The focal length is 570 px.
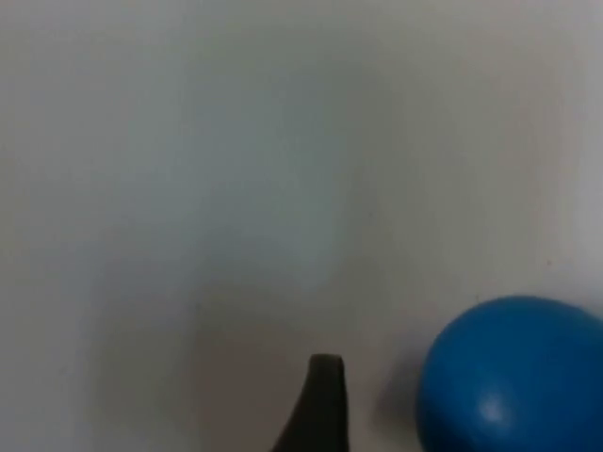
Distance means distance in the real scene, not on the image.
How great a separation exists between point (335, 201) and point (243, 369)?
48 mm

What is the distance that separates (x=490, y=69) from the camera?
13.7cm

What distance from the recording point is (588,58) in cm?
13.5

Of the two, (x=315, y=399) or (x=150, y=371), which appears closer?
(x=315, y=399)

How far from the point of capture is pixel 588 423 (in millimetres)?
100

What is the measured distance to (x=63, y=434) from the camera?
0.147 meters

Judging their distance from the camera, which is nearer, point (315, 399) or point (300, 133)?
point (315, 399)

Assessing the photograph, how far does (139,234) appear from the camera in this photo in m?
0.144

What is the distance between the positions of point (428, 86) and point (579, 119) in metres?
0.036

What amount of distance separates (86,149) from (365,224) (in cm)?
7.2

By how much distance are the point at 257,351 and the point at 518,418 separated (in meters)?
0.065

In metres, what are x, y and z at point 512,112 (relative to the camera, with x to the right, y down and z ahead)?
(0.050, -0.031, 0.137)

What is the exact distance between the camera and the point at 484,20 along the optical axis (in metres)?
0.136

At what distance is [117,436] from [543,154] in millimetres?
125

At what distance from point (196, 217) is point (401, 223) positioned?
0.166 feet

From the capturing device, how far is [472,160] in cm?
13.8

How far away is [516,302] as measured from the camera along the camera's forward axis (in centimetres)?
11.0

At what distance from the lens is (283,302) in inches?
5.58

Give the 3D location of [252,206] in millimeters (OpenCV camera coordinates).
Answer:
(-12, -9, 141)

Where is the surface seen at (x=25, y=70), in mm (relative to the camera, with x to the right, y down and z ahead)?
(-68, -43, 144)

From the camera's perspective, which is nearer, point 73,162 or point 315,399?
point 315,399
